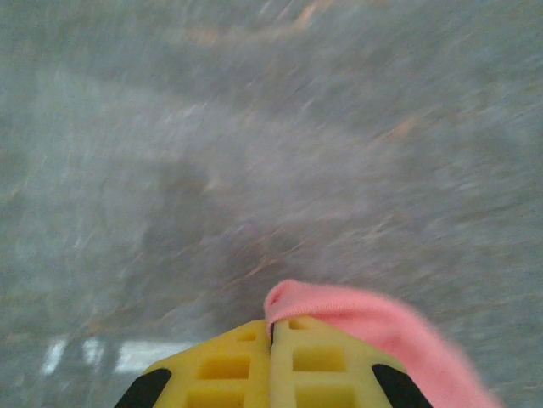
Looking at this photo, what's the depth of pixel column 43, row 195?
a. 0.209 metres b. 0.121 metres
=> a.
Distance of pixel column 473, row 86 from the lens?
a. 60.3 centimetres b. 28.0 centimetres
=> b.
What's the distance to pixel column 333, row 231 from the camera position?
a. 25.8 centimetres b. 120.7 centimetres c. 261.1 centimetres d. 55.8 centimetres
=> a.
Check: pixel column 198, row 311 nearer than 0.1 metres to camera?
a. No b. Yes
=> a.
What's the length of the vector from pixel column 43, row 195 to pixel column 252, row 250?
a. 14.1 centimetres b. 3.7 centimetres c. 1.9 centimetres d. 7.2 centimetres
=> a.
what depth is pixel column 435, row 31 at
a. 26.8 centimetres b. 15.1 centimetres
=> a.
